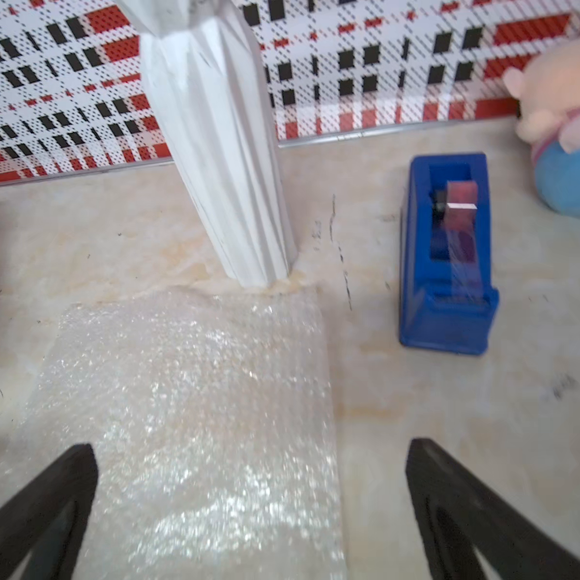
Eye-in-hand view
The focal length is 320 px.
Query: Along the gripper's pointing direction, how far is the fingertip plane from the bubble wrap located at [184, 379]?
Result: The bubble wrap located at [184, 379]: 0.177 metres.
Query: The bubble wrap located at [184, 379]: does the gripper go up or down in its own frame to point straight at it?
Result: Move the gripper down.
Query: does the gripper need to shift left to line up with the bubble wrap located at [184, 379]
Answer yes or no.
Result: yes
